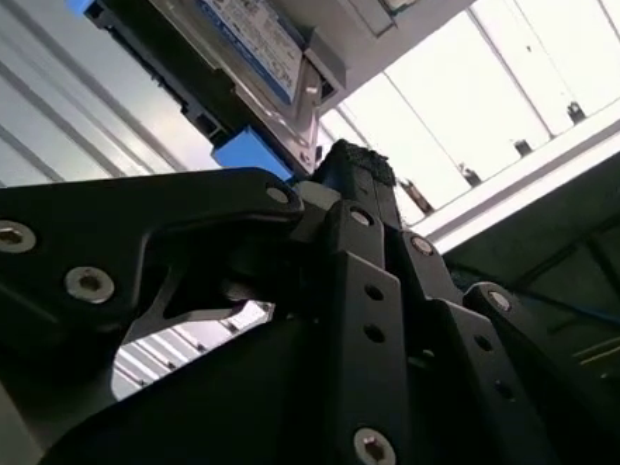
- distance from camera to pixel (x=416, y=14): 0.325 m
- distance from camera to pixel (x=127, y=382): 0.539 m
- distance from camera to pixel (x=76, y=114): 0.384 m
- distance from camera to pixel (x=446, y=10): 0.323 m
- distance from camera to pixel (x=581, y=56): 0.343 m
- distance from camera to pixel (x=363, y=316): 0.086 m
